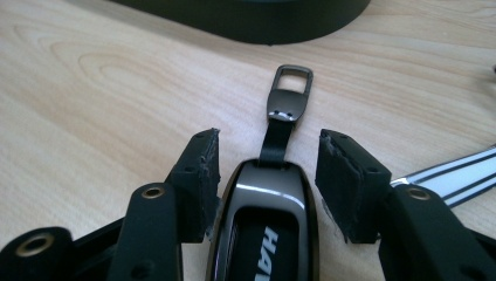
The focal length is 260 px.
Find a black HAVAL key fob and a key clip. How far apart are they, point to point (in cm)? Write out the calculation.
Black HAVAL key fob: at (263, 248), depth ~ 8.2 cm
Key clip: at (287, 102), depth ~ 12.4 cm
Gap in the image plane ~ 5.5 cm
Depth gap = 12.4 - 8.2 = 4.2 cm
Distance = sqrt(gap in the image plane**2 + depth gap**2) = sqrt(5.5**2 + 4.2**2) = 6.9 cm
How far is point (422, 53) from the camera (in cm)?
15.2
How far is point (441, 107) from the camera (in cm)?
13.4
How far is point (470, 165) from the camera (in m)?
0.103
